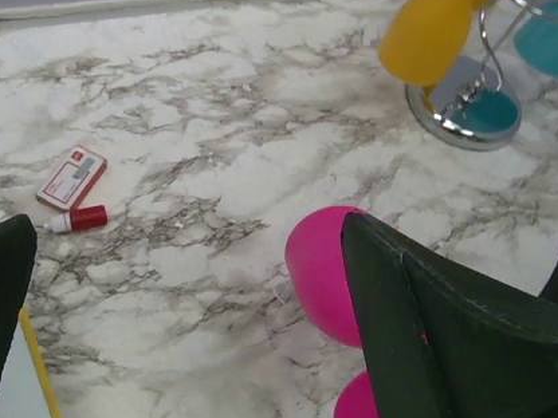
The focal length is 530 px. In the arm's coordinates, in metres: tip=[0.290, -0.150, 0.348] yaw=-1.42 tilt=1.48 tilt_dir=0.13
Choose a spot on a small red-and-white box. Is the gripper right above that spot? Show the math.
Small red-and-white box: pixel (82, 166)
Spot straight below the gripper: (146, 415)
Offset right in the image ≈ -0.078 m
Offset up in the image ≈ 0.227 m
Image right, in the arm's axes = (cos(yaw), sin(yaw)) = (cos(-1.42), sin(-1.42)) = (0.150, -0.989)
Image up, in the arm's axes = (-sin(yaw), cos(yaw)) = (0.989, 0.150)
Move = offset right · image right + offset up · image up = -0.078 · (0.150, -0.989) + 0.227 · (0.989, 0.150) = (0.213, 0.111) m
Goal = tip + move = (0.290, -0.150) + (0.213, 0.111) = (0.503, -0.039) m
Length of the move = √(0.213² + 0.111²) = 0.240 m
Lined up (within 0.02 m)? 0.240 ≥ 0.02, so no
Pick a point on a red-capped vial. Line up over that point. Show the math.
Red-capped vial: pixel (94, 216)
Spot straight below the gripper: (146, 415)
Offset right in the image ≈ -0.060 m
Offset up in the image ≈ 0.171 m
Image right, in the arm's axes = (cos(yaw), sin(yaw)) = (cos(-1.42), sin(-1.42)) = (0.150, -0.989)
Image up, in the arm's axes = (-sin(yaw), cos(yaw)) = (0.989, 0.150)
Move = offset right · image right + offset up · image up = -0.060 · (0.150, -0.989) + 0.171 · (0.989, 0.150) = (0.160, 0.085) m
Goal = tip + move = (0.290, -0.150) + (0.160, 0.085) = (0.450, -0.065) m
Length of the move = √(0.160² + 0.085²) = 0.181 m
Lined up before the move (within 0.02 m)? 0.181 ≥ 0.02, so no
